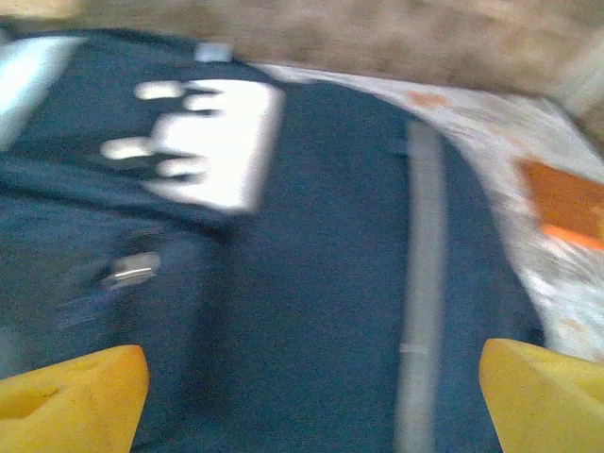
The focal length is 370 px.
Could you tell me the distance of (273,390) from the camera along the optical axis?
0.582 ft

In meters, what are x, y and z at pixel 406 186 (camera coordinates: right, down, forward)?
(0.074, -0.030, 0.269)

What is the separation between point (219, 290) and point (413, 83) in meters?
0.511

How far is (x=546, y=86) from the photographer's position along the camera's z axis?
71.3 cm

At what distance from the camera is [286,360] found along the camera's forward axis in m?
0.186

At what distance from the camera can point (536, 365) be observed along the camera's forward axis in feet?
0.242

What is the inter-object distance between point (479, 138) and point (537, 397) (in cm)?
54.7

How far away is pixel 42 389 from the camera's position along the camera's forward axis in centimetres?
7.1

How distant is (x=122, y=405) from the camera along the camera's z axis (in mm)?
84

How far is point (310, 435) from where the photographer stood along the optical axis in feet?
0.564

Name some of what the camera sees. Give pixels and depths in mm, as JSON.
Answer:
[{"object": "navy fabric", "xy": [311, 284], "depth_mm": 209}]

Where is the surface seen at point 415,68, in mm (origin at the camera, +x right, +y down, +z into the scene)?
(179, -256, 591)

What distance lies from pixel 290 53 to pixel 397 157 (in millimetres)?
309

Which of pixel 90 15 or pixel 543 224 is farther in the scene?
pixel 543 224

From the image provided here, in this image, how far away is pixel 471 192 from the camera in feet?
0.931

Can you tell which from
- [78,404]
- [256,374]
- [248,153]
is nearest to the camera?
[78,404]

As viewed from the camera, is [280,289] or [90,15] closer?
[280,289]

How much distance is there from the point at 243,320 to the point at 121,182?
0.363 ft
